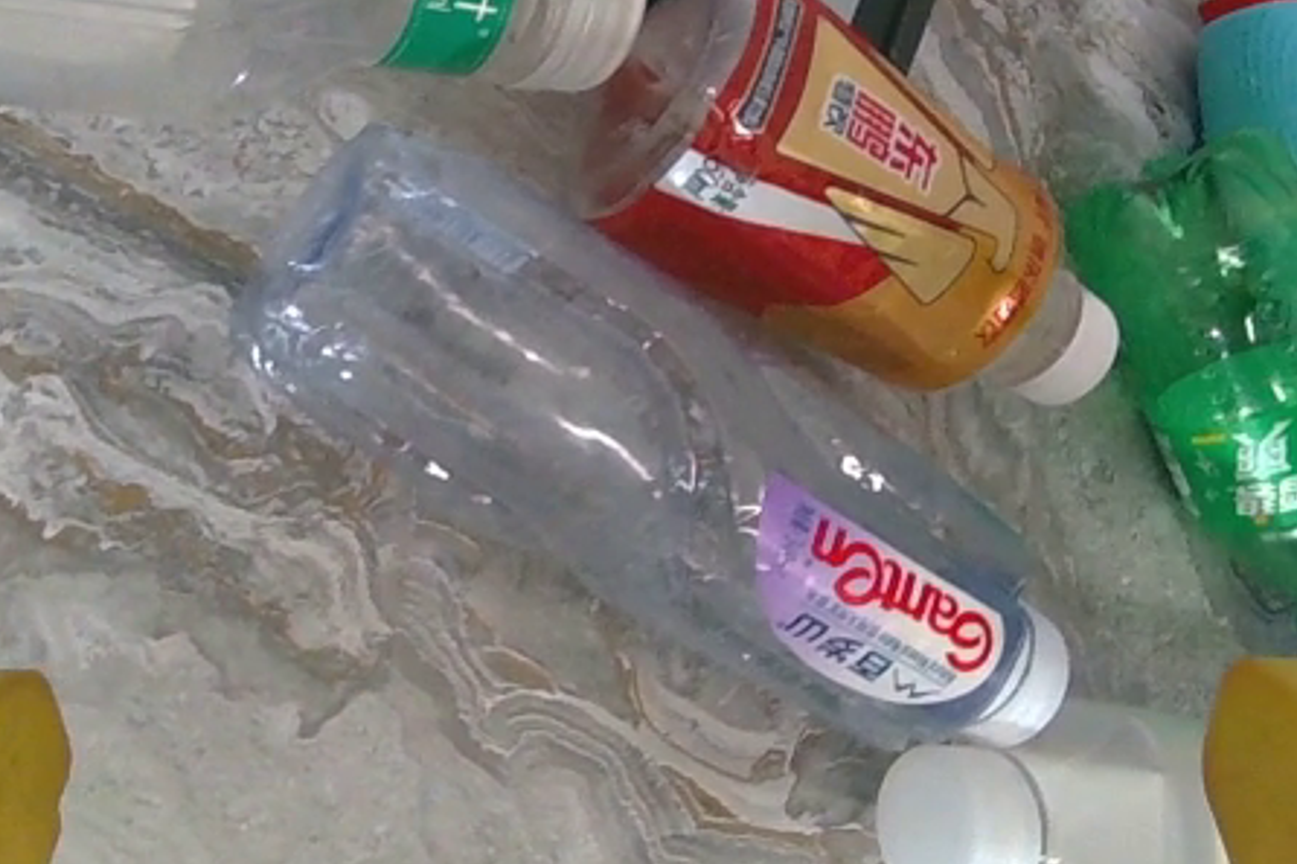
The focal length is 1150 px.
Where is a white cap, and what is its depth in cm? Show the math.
Location: (958, 807)
Endpoints: (876, 827), (1042, 827)
Size in pixels = 1042 - 876 = 166 px
Actual size ≈ 3.3 cm
Depth = focal length · actual size / size in pixels = 1150 · 3.3 / 166 = 22.9 cm
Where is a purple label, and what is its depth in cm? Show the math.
Location: (868, 618)
Endpoints: (829, 678), (896, 550)
Size in pixels = √((896 - 829)² + (678 - 550)²) = 144 px
Actual size ≈ 2.7 cm
Depth = focal length · actual size / size in pixels = 1150 · 2.7 / 144 = 21.6 cm
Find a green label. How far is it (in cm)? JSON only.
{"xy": [455, 30], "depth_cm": 20.0}
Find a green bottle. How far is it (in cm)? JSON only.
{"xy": [1254, 373], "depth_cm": 29.6}
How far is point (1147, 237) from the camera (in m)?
0.306
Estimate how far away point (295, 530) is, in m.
0.205
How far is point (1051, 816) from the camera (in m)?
0.230
